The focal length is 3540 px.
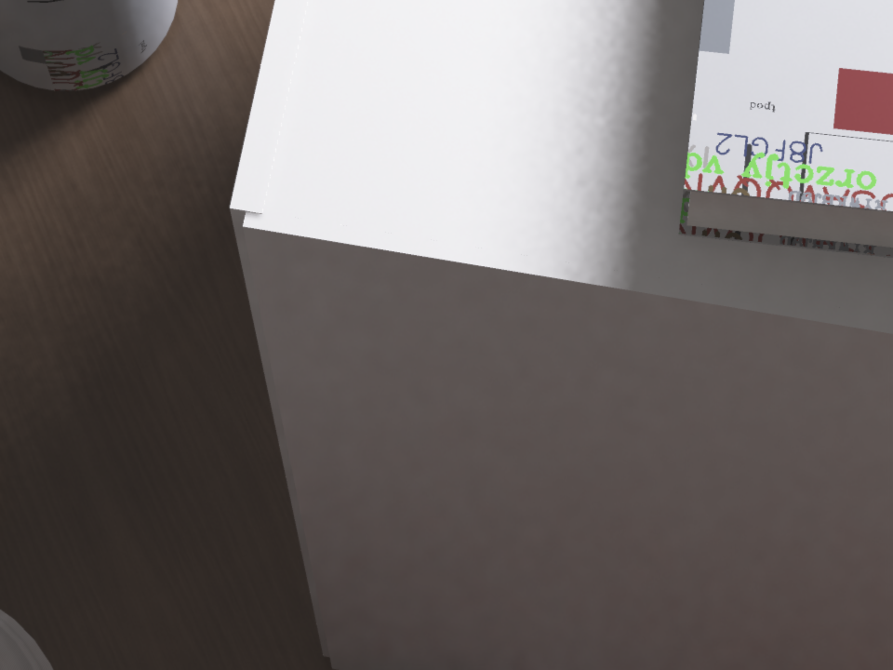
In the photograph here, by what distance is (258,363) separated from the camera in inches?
45.93

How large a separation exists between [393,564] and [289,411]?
0.419ft

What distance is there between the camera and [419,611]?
1044 mm

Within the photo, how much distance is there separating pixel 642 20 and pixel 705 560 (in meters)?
0.21

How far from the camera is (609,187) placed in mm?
766

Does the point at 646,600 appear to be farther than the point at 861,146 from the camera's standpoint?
Yes

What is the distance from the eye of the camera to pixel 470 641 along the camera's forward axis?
1.07 m

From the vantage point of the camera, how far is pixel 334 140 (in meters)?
0.77

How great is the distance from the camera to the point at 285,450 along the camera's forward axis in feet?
3.04

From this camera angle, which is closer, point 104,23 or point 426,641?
point 426,641

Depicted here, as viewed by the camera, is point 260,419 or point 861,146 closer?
point 861,146

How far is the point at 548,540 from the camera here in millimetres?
949

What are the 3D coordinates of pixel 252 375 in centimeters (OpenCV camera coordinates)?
(-6.4, 1.3, 116.5)

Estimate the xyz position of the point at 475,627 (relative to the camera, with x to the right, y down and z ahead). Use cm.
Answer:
(0.9, 8.7, 105.0)

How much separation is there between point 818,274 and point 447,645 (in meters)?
0.34

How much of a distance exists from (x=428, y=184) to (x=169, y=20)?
17.56 inches

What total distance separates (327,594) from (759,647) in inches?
5.09

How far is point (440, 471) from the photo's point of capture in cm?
90.8

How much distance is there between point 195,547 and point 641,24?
0.41 metres

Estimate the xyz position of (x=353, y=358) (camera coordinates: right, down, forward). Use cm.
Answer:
(-2.2, 0.6, 83.5)

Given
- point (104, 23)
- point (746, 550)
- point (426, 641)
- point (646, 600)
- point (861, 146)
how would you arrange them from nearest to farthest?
point (861, 146) < point (746, 550) < point (646, 600) < point (426, 641) < point (104, 23)

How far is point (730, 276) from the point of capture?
0.76 meters

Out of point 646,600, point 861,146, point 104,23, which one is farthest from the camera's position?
point 104,23
